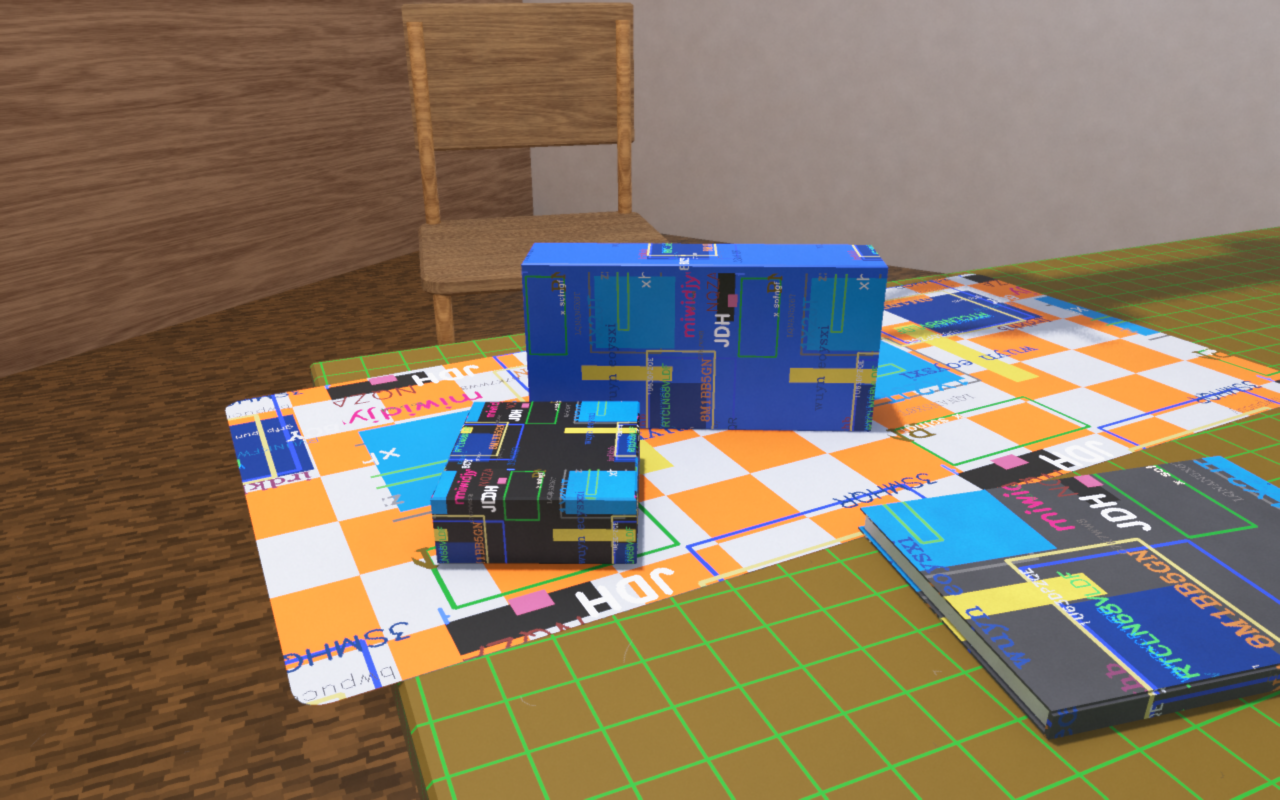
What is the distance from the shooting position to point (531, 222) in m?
1.787

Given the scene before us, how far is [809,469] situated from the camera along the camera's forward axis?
1.382ft

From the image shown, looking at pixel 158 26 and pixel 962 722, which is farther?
pixel 158 26

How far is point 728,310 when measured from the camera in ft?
1.425

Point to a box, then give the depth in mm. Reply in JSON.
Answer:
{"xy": [708, 332], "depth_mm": 439}

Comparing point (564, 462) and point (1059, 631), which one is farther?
point (564, 462)

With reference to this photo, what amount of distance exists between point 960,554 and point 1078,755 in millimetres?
88

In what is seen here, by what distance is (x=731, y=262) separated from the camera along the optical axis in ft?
1.408

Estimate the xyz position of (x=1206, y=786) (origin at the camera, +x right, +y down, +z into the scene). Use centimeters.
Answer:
(15.5, 10.6, 25.2)

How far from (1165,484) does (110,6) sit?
269.2 centimetres

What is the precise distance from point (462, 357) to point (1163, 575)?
1.250 feet

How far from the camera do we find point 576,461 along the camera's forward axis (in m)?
0.366

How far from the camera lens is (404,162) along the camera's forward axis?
10.725 ft

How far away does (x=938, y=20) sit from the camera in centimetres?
284.8

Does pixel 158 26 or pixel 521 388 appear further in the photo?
pixel 158 26

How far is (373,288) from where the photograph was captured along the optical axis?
297.7 cm

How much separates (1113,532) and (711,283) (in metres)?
0.197

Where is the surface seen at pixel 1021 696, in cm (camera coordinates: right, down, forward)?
(11.6, 9.0, 28.2)
